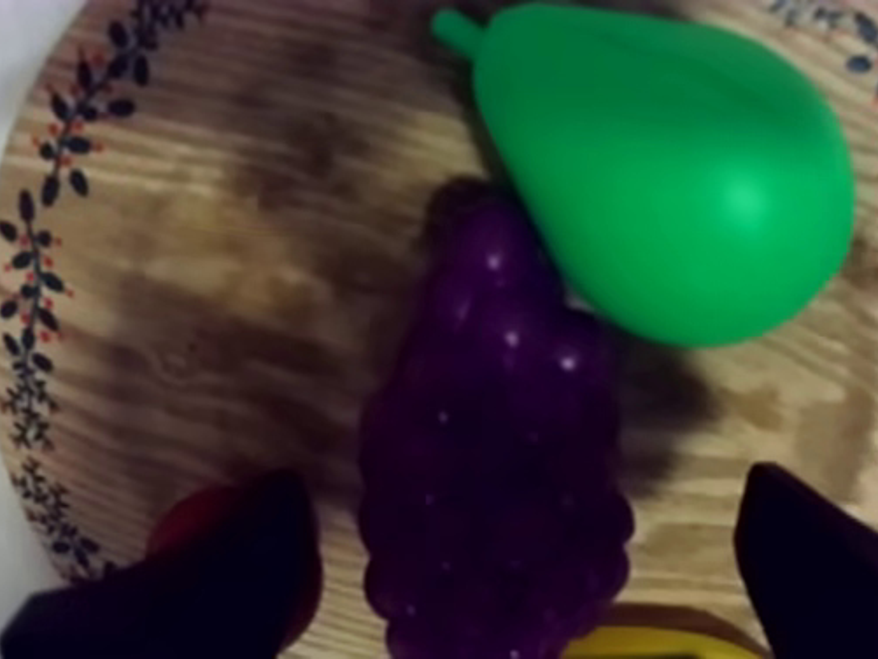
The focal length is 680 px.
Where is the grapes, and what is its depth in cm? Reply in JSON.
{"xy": [491, 458], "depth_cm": 13.5}
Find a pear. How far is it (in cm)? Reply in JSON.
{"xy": [673, 165], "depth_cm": 11.0}
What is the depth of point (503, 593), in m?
0.14
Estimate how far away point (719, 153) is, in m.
0.11
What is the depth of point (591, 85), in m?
0.12
